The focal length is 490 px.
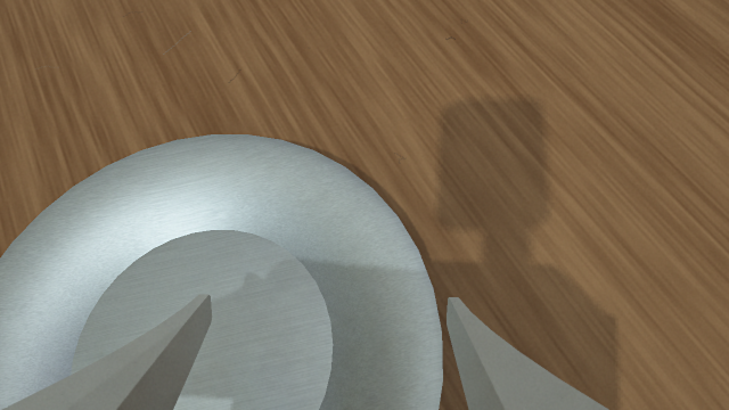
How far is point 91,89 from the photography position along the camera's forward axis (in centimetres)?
20.4

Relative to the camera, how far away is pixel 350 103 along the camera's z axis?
0.19 m

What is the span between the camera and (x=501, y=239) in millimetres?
162

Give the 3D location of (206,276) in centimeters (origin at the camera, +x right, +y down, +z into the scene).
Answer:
(-5.2, 2.3, 16.0)

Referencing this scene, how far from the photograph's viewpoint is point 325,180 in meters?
0.16

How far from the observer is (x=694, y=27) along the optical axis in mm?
194

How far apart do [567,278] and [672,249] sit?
0.04 m

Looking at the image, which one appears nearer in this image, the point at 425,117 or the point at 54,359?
the point at 54,359

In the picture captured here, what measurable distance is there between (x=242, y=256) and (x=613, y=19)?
17.3cm

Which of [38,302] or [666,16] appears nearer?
[38,302]

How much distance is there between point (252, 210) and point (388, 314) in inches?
2.31

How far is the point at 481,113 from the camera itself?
18.4cm

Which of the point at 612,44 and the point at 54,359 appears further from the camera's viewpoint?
the point at 612,44

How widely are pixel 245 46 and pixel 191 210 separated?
0.265 feet

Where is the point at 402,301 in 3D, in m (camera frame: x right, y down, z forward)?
(0.011, 0.028, 0.143)

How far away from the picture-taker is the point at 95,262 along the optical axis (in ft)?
0.53

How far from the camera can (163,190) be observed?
16.7 centimetres

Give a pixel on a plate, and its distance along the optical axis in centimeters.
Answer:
(264, 265), 16.0 centimeters
